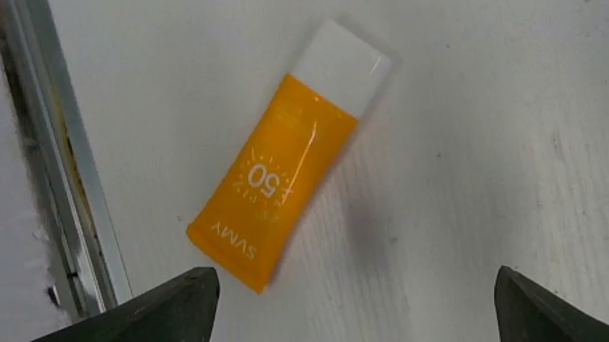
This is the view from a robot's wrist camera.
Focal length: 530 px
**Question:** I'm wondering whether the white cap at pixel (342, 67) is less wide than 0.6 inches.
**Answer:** no

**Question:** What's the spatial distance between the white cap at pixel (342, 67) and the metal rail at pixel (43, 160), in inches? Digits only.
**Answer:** 6.6

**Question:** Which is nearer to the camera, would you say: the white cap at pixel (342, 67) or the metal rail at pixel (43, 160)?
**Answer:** white cap

